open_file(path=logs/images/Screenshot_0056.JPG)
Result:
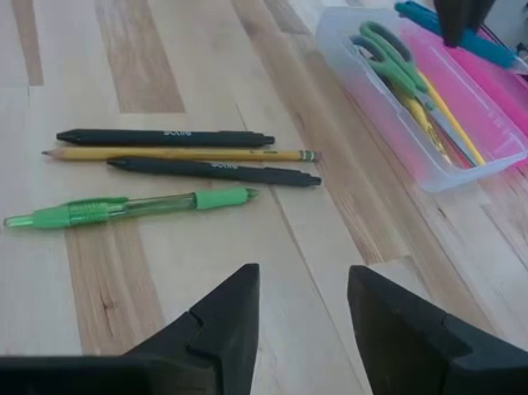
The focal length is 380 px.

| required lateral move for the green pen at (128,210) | left |
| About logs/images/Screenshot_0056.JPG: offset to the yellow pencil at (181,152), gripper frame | 70 mm left; 5 mm up; 157 mm forward |
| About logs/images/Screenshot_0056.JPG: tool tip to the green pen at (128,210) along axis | 108 mm |
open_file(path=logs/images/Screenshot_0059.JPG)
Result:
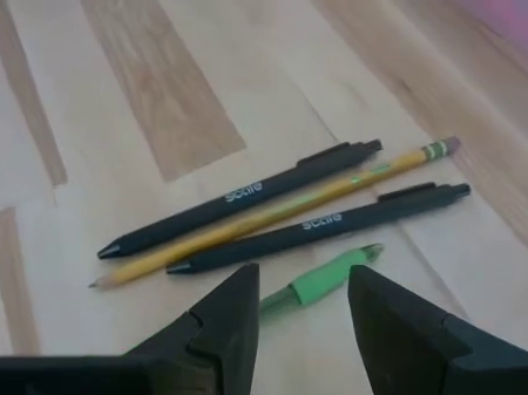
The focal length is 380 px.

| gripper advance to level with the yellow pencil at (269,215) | 73 mm |
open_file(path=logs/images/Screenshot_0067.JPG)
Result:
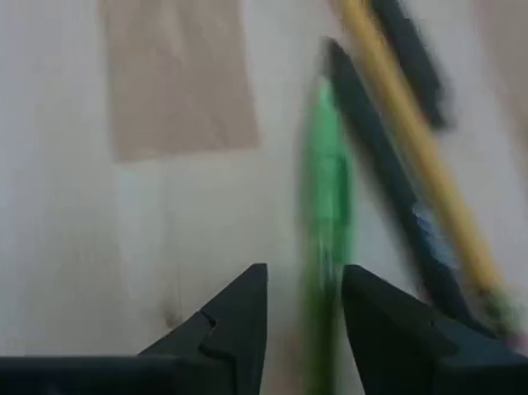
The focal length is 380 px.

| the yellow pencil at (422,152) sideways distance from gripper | 39 mm right |
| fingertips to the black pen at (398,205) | 29 mm right; 17 mm up; 16 mm forward |
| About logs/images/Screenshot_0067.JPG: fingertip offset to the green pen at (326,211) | 6 mm right; 17 mm up; 9 mm forward |
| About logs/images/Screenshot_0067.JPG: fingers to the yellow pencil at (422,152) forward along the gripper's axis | 27 mm |
